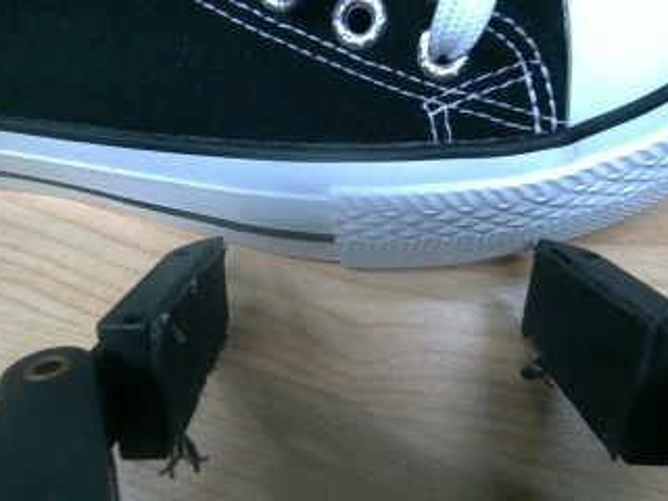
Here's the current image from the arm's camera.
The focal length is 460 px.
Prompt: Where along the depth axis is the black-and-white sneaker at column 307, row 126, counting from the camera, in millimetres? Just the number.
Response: 89

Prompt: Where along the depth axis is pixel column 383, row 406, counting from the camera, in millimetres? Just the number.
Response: 99

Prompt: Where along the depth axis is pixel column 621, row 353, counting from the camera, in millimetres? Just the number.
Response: 67

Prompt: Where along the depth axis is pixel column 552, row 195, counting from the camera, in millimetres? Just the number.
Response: 92

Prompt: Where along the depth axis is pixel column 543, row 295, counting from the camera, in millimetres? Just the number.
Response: 84

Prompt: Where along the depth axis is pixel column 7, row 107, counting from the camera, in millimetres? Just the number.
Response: 92

